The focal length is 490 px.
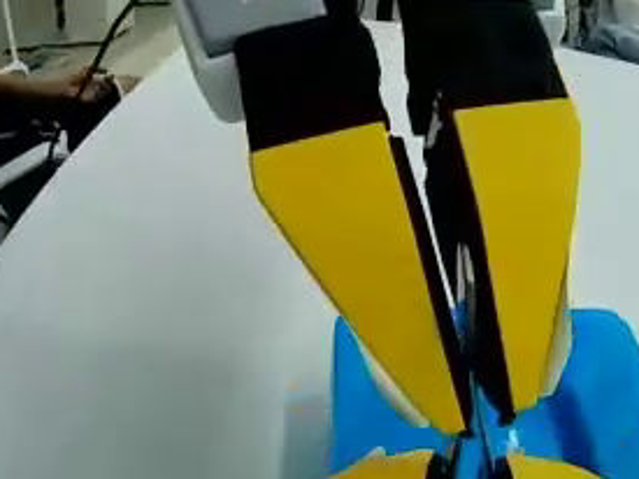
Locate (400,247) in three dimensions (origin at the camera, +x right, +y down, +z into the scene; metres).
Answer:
(0.012, 0.001, 0.069)

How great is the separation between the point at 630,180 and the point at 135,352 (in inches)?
15.89

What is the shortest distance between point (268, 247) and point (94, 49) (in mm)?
3291

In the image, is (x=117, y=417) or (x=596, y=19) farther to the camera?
(x=596, y=19)

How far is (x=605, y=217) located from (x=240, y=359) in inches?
10.92

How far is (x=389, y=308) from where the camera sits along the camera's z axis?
69 mm

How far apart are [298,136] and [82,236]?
0.915 ft

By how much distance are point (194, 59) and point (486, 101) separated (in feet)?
0.167

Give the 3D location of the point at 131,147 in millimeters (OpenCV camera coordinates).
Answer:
(-163, -73, 390)

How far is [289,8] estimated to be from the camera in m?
0.078

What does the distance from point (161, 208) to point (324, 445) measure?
0.655ft

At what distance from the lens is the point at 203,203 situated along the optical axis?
13.00 inches

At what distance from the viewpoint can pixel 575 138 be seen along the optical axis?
0.223ft

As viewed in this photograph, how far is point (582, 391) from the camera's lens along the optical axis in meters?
0.192

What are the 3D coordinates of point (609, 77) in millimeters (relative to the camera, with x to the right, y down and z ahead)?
(411, -244, 600)

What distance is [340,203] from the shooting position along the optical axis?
0.231 feet

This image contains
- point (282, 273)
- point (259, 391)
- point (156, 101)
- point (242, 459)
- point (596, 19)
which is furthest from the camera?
point (596, 19)

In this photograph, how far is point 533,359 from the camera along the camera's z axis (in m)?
0.068

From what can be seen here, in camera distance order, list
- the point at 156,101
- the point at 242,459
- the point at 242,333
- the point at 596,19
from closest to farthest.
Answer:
the point at 242,459 → the point at 242,333 → the point at 156,101 → the point at 596,19

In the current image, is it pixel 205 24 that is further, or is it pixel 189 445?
pixel 189 445

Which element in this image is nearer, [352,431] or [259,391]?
[352,431]

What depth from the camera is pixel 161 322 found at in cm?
25.0

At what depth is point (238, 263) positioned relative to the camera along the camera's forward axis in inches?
11.19
